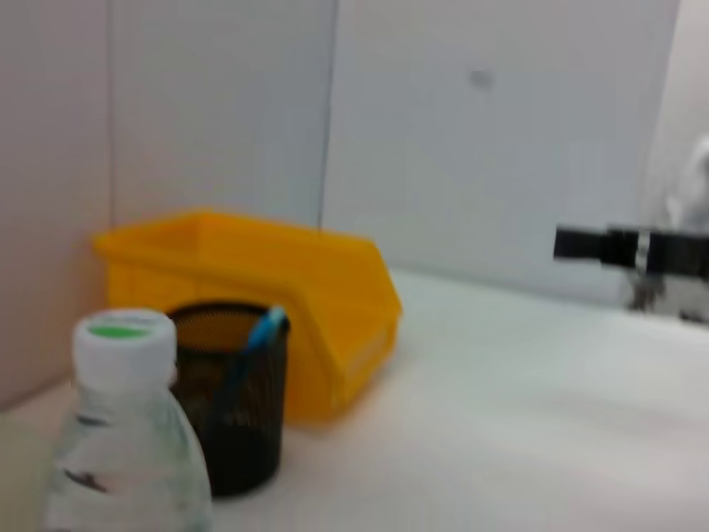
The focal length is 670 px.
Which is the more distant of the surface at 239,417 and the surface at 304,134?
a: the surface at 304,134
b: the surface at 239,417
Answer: a: the surface at 304,134
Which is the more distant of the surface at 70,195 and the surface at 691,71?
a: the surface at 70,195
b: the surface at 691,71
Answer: b: the surface at 691,71
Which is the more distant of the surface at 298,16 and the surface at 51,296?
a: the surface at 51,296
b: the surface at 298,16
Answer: b: the surface at 298,16
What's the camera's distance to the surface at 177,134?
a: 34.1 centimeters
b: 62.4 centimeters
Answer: b: 62.4 centimeters
